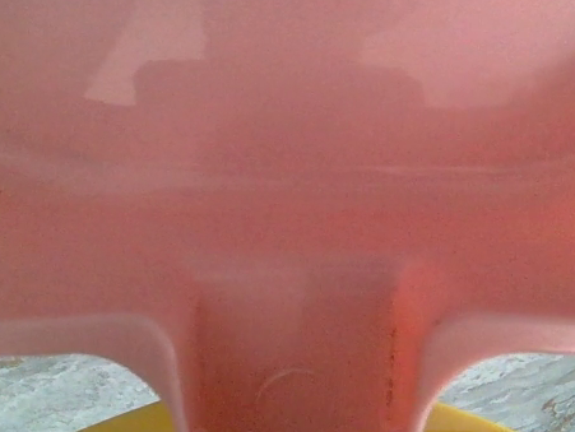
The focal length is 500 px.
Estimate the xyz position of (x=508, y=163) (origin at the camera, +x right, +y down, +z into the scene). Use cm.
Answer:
(3.3, -0.8, 7.4)

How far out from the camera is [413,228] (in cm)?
6.2

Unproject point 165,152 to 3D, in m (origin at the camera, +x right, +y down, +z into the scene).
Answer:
(-0.018, -0.009, 0.075)

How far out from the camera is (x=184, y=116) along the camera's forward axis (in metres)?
0.07

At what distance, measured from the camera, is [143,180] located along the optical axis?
7.3cm

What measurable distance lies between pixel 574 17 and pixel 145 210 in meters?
0.07

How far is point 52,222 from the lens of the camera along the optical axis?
0.208 feet

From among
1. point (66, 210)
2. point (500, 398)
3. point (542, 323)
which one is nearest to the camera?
point (542, 323)

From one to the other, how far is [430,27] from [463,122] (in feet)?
0.05

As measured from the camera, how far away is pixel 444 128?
0.07 m

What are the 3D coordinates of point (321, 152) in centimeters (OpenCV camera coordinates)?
(0.5, -0.9, 7.5)

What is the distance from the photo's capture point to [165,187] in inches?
2.83

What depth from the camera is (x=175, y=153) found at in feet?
0.24

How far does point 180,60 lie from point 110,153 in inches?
0.68

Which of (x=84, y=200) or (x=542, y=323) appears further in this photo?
(x=84, y=200)

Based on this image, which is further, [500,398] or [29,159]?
[500,398]

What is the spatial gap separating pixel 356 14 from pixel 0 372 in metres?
0.13

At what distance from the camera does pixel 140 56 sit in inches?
2.79

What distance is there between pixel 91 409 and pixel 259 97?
118mm

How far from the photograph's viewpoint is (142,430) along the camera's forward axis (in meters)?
0.07

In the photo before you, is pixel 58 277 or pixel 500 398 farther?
pixel 500 398

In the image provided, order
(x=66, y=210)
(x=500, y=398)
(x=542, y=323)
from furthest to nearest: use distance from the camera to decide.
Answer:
(x=500, y=398) → (x=66, y=210) → (x=542, y=323)
